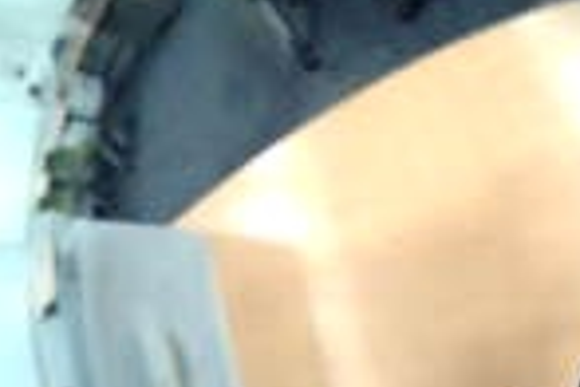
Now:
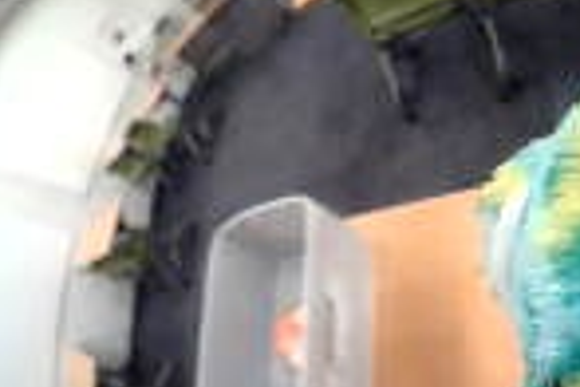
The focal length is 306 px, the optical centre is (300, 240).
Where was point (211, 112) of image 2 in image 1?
[122, 118]
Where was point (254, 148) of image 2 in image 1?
[170, 144]
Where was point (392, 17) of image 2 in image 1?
out of view
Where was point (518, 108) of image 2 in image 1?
[425, 24]
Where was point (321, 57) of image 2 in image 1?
[215, 30]
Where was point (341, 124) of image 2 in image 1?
[245, 94]
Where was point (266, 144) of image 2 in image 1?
[180, 136]
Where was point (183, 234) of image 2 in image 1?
hidden
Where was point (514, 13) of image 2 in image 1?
out of view
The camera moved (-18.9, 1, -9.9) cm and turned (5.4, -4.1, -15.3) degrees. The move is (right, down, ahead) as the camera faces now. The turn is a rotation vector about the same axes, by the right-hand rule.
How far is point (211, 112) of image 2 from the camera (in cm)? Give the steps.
Match in image 1: (122, 118)
Lens distortion: too large to triangulate
Depth ~ 234.6 cm
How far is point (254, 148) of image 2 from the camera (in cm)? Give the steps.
Match in image 1: (170, 144)
Lens distortion: too large to triangulate
Depth ~ 180.6 cm
